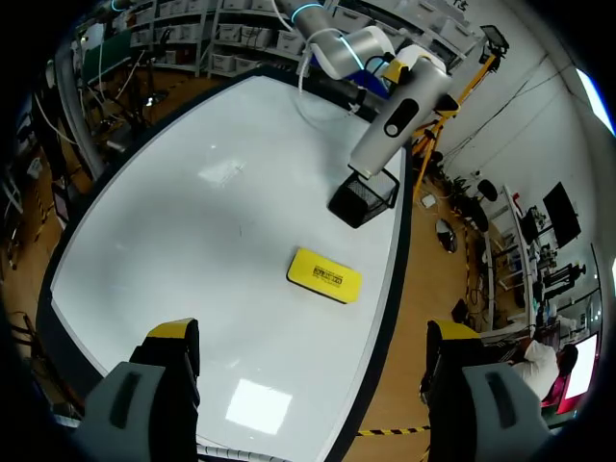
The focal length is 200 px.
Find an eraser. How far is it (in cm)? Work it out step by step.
Position in the image: (325, 275)
Edge pixels: (291, 262), (359, 292)
Apparent size = sqrt((359 - 291)^2 + (292 - 262)^2) = 74 px
True size ≈ 11.1 cm
Distance = focal length * true size / apparent size = 200 * 11.1 / 74 = 30.0 cm
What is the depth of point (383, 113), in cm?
20.2
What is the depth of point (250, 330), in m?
0.247
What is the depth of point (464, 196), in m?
2.134
